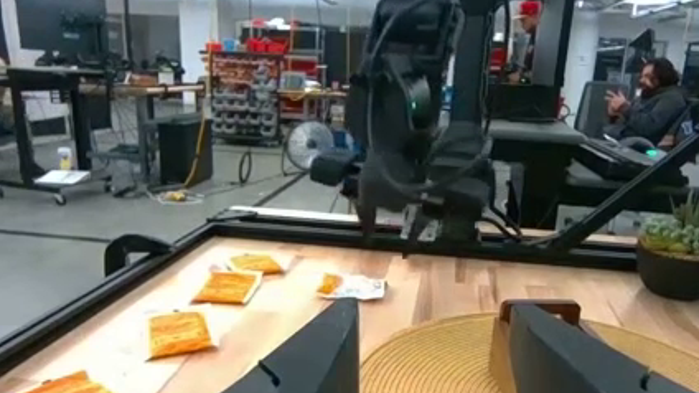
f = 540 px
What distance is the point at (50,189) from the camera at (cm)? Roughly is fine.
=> 368
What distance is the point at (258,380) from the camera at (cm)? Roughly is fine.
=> 7
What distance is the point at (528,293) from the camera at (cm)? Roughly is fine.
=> 62
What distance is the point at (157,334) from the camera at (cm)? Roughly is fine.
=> 52
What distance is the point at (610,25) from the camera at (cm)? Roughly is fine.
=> 425
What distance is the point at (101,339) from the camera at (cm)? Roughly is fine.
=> 51
